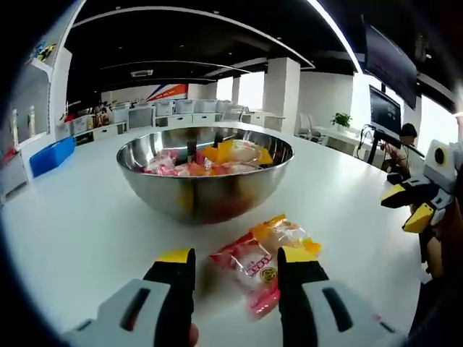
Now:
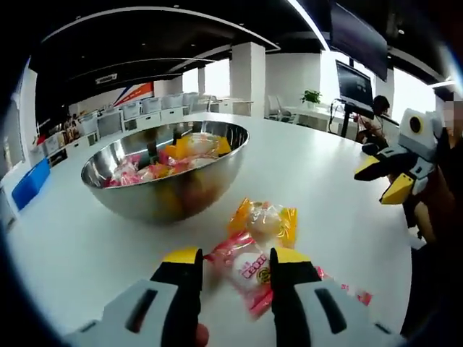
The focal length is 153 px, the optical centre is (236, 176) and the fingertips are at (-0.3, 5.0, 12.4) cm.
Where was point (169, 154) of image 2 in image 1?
[206, 156]
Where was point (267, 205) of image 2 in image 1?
[292, 223]
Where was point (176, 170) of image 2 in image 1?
[214, 172]
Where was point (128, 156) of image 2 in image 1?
[166, 150]
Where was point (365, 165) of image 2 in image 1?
[392, 192]
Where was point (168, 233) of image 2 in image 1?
[195, 234]
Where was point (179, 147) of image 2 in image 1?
[221, 151]
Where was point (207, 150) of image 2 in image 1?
[250, 158]
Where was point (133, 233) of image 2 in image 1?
[158, 226]
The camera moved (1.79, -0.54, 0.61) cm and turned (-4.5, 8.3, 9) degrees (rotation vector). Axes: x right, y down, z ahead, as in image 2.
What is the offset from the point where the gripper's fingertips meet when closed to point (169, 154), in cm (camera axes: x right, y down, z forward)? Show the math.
In image 1: (206, 156)
Lens distortion: too large to triangulate
Estimated depth: about 18.4 cm
Right of the camera: about -8.7 cm
Down from the camera: about -2.8 cm
From the fingertips = (right, down, depth) - fingertips = (-8.7, -2.8, 18.4) - (-0.3, 5.0, 12.4) = (-8.4, -7.8, 6.0) cm
Between the fingers? no
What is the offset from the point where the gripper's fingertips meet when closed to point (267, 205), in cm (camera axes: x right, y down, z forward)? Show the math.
In image 1: (292, 223)
Lens distortion: too large to triangulate
Estimated depth: about 16.7 cm
Right of the camera: about 3.5 cm
Down from the camera: about 3.3 cm
From the fingertips = (right, down, depth) - fingertips = (3.5, 3.3, 16.7) - (-0.3, 5.0, 12.4) = (3.8, -1.7, 4.3) cm
Between the fingers? no
